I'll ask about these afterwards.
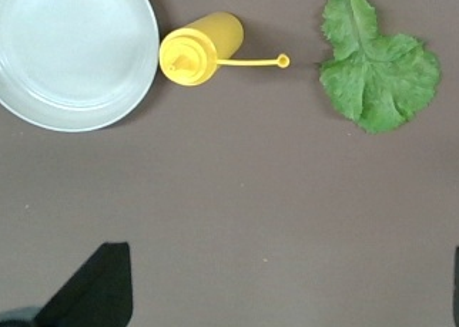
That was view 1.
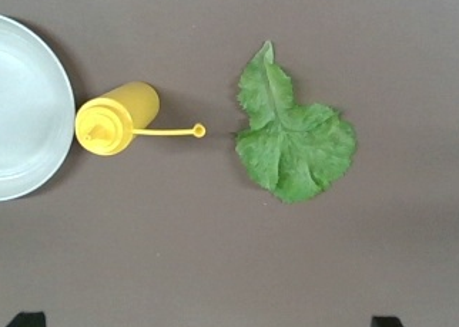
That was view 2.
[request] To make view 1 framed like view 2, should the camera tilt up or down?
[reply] Up
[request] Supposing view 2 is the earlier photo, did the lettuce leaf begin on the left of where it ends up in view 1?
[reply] Yes
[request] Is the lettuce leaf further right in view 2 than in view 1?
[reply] No
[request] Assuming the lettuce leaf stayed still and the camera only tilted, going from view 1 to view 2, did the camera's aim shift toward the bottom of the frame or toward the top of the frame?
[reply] Toward the top of the frame
